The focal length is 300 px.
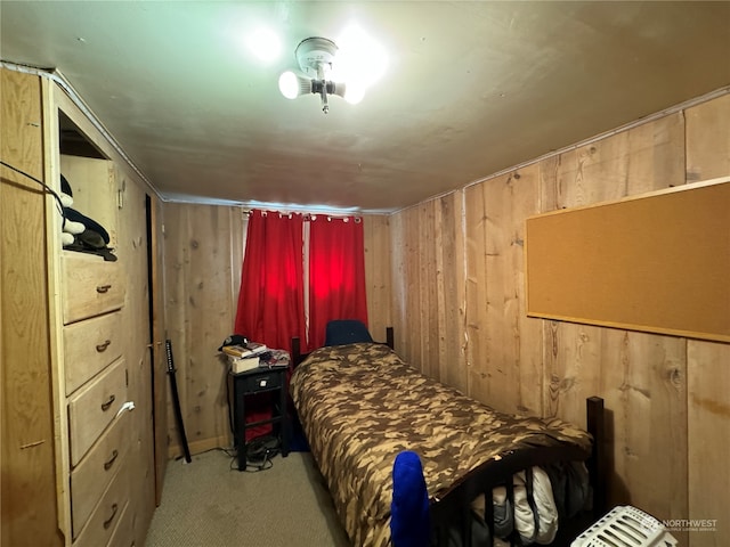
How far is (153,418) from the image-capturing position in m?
2.14

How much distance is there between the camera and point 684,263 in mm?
1279

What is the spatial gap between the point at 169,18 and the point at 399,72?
0.67m

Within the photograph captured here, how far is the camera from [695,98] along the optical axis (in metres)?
1.24

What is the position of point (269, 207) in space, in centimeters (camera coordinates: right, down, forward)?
(-99, -68, 311)

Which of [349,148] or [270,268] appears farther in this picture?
[270,268]

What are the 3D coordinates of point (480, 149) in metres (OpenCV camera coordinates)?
(0.67, -0.72, 1.73)

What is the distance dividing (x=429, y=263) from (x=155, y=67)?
246 cm

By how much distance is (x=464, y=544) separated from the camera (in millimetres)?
1136

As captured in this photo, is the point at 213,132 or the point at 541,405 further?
the point at 541,405

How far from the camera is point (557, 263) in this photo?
1782 millimetres

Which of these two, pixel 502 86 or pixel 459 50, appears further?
pixel 502 86

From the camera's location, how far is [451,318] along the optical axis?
2.69 meters

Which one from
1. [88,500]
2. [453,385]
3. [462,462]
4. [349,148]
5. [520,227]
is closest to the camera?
[88,500]

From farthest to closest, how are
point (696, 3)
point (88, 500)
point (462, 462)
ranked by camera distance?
point (462, 462), point (88, 500), point (696, 3)

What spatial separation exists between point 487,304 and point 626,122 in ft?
4.36

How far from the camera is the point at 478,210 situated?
2.36m

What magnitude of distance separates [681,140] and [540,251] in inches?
30.4

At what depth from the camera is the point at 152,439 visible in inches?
81.8

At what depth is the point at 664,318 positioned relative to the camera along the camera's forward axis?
134cm

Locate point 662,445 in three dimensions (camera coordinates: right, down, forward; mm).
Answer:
(1360, 786, 1374)

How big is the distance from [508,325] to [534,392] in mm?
451

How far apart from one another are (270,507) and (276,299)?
5.61 ft
